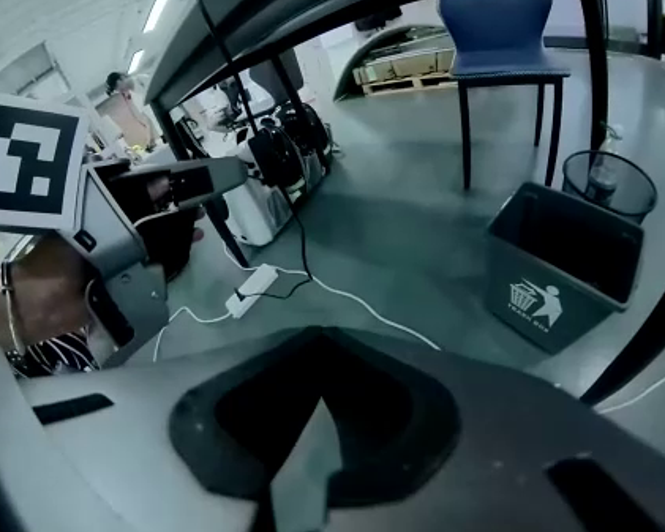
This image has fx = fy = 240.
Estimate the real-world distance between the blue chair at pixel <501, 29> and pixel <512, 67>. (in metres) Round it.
0.30
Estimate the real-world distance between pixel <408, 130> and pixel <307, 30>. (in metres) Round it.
0.94
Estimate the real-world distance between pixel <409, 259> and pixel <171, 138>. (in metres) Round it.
0.84
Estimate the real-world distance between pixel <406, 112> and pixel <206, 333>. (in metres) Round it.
1.76
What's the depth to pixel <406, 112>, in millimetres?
1423
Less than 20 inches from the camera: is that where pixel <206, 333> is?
No
